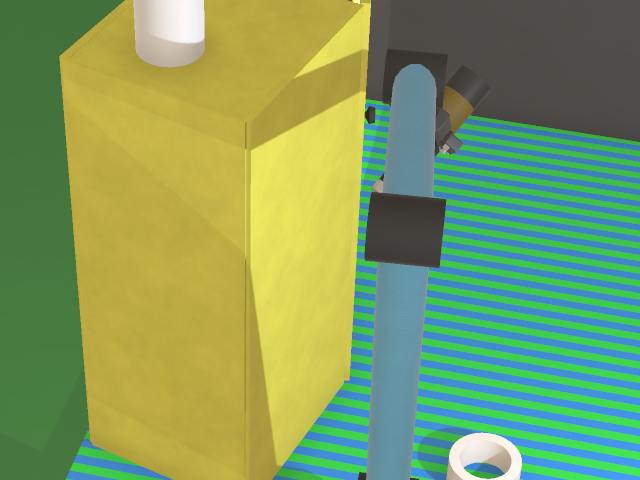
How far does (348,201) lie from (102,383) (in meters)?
0.441

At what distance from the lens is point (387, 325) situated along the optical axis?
6.601 ft

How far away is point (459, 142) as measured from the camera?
100.28 inches

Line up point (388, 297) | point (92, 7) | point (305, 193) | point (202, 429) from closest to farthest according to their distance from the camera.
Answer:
point (388, 297), point (305, 193), point (202, 429), point (92, 7)

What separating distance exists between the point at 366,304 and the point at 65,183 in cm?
150.1

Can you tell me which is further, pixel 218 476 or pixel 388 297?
pixel 218 476

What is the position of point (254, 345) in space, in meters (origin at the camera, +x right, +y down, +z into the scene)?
(-0.087, 0.141, 2.323)

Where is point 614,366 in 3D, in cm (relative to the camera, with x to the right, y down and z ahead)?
(46.9, 20.1, 277.2)

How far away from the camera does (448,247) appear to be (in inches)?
117.47

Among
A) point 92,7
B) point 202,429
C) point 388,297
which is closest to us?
point 388,297

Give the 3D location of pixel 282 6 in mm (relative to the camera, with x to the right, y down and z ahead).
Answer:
(-49, -304, 2268)

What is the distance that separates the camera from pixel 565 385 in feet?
8.977

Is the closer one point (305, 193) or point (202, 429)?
point (305, 193)

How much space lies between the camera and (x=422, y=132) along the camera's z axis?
2.116m

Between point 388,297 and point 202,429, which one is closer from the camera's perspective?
point 388,297

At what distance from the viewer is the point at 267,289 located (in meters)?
2.299

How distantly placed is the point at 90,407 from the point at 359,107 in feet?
1.981

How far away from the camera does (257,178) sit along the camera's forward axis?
7.038ft

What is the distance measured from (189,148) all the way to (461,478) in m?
0.695

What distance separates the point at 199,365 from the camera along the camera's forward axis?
93.61 inches

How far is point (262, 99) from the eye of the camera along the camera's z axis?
2.108 meters

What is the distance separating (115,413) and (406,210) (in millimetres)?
814

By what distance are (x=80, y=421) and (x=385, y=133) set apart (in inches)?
35.84
